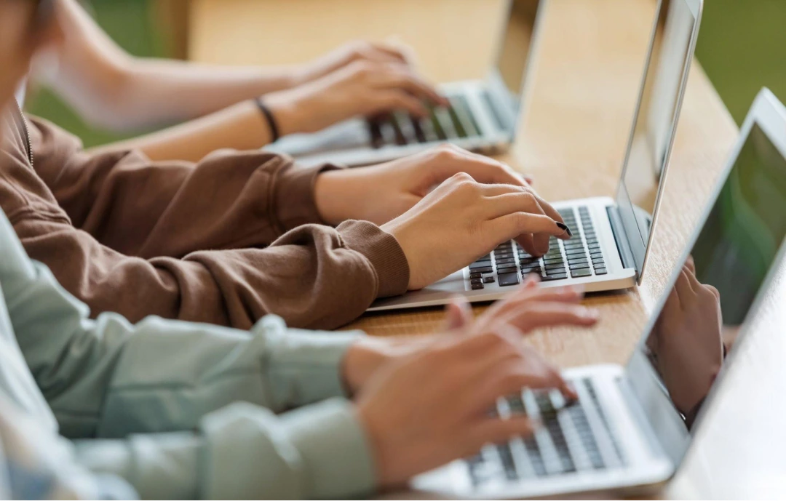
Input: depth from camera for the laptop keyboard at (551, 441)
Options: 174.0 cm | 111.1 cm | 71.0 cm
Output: 111.1 cm
